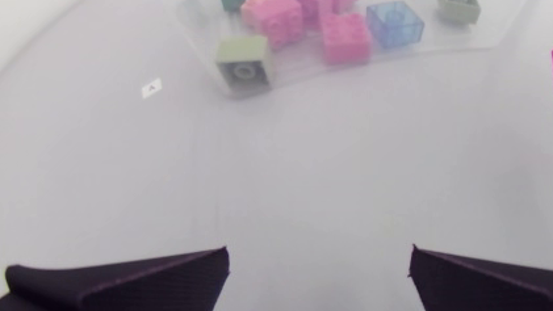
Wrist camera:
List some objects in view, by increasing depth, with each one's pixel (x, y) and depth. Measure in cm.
- light green toy brick: [243, 62]; 16.6 cm
- translucent blue toy brick: [393, 24]; 17.7 cm

